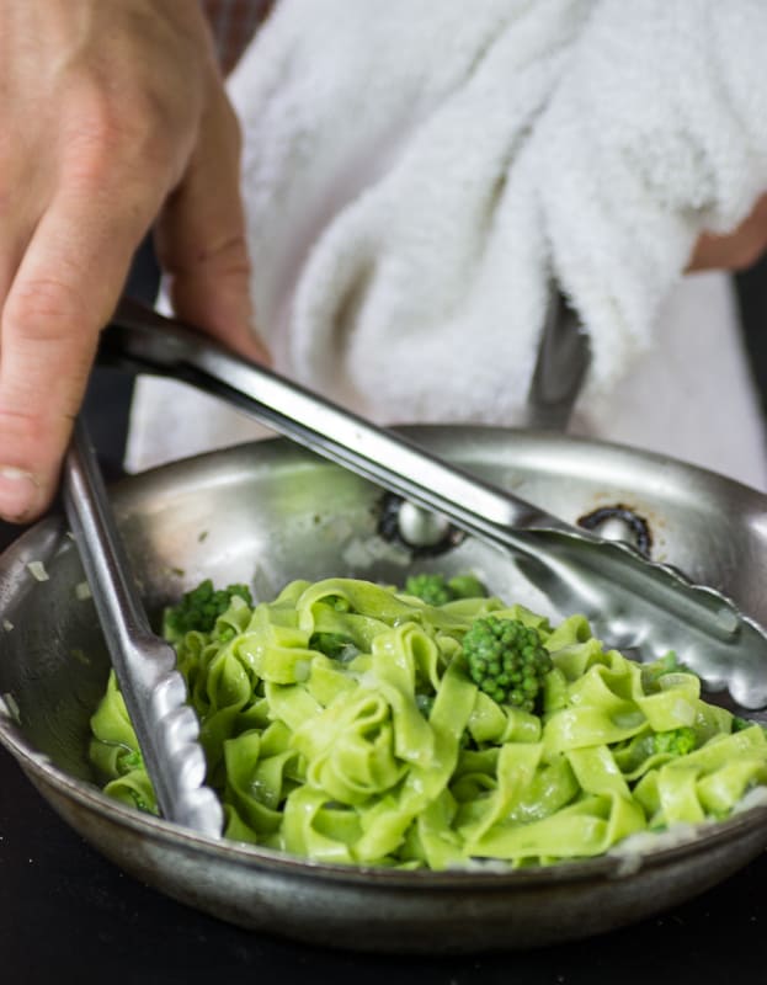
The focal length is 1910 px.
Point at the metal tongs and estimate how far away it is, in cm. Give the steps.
Location: (137, 650)
Opposite edges: (78, 421), (200, 831)
Size in pixels = sqrt((200 - 78)**2 + (831 - 421)**2) = 428 px
Physical size ~ 12.2 cm
Depth = focal length * physical size / size in pixels = 1910 * 12.2 / 428 = 54.4 cm
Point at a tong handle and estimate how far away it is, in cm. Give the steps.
Location: (320, 425)
Opposite edges: (113, 318), (564, 528)
Size in pixels = sqrt((564 - 113)**2 + (528 - 318)**2) = 497 px
Physical size ~ 17.3 cm
Depth = focal length * physical size / size in pixels = 1910 * 17.3 / 497 = 66.5 cm
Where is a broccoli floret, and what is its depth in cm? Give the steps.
Location: (506, 660)
Opposite edges: (475, 619), (534, 706)
Size in pixels = sqrt((534 - 475)**2 + (706 - 619)**2) = 105 px
Physical size ~ 3.0 cm
Depth = focal length * physical size / size in pixels = 1910 * 3.0 / 105 = 54.6 cm
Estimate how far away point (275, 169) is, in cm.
87.4
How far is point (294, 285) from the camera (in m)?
0.890
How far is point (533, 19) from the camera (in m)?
0.814
